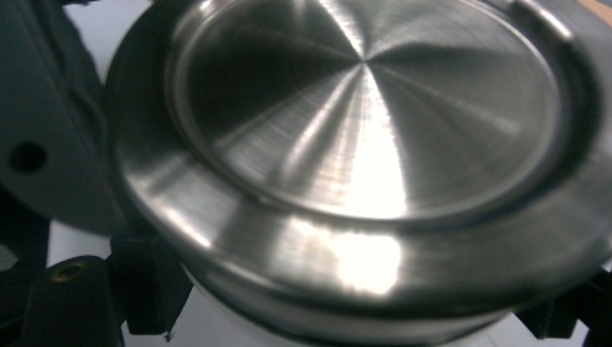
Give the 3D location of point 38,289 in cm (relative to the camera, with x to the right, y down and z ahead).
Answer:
(-4.8, 2.1, 5.6)

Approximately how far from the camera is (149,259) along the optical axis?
0.217 ft

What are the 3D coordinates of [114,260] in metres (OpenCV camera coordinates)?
(-0.041, 0.019, 0.067)

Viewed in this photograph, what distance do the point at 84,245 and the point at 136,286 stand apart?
148 mm

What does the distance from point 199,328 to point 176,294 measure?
98 mm

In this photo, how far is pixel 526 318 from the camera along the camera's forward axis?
0.076 m

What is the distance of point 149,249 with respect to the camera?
6.6 cm

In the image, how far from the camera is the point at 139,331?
0.070 meters

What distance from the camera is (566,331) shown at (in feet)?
0.239

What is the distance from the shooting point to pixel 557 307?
71 mm

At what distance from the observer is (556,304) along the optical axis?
0.071 metres

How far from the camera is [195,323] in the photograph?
15.7 cm

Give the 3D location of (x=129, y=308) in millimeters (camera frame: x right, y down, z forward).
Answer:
(-39, 30, 69)

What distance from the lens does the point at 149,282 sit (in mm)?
67
